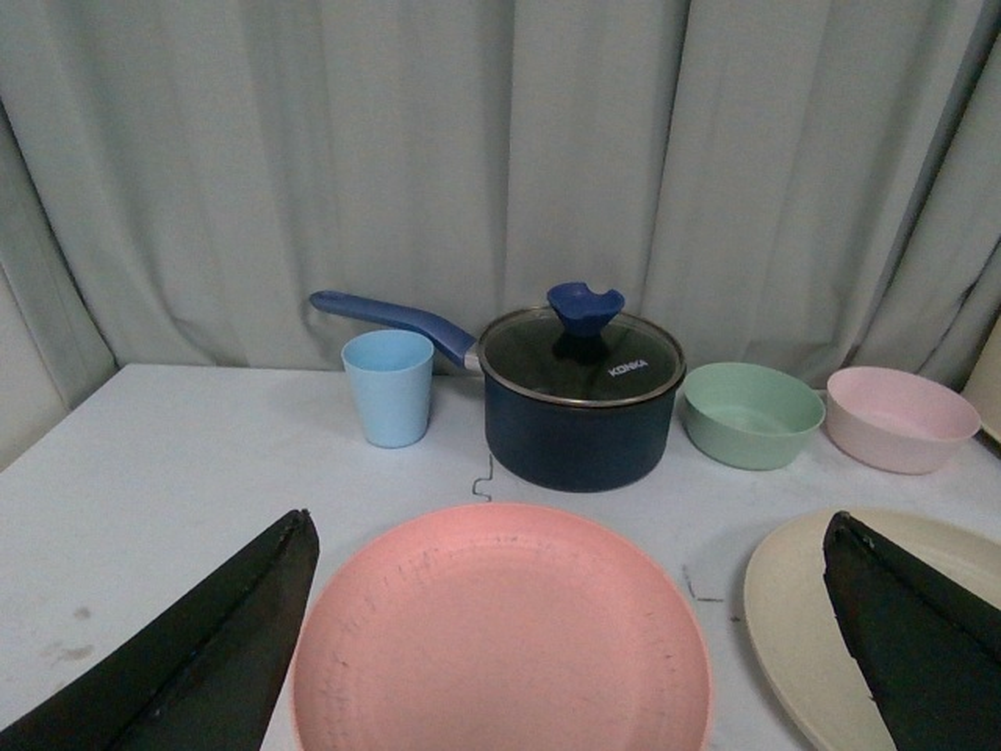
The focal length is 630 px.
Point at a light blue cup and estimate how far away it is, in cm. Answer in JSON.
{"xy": [387, 410], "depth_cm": 52.3}
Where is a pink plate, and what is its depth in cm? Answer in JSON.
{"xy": [491, 626], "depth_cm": 39.0}
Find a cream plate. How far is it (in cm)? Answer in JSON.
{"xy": [961, 556], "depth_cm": 42.8}
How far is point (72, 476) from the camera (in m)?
0.515
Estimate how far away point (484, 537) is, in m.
0.442
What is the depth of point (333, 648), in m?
0.363
